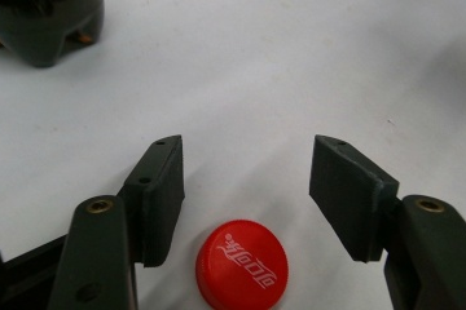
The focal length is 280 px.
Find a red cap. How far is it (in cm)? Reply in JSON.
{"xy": [241, 270], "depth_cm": 9.0}
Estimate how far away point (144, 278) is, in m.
0.094
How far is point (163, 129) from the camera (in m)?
0.126
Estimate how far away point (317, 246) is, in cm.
11.4
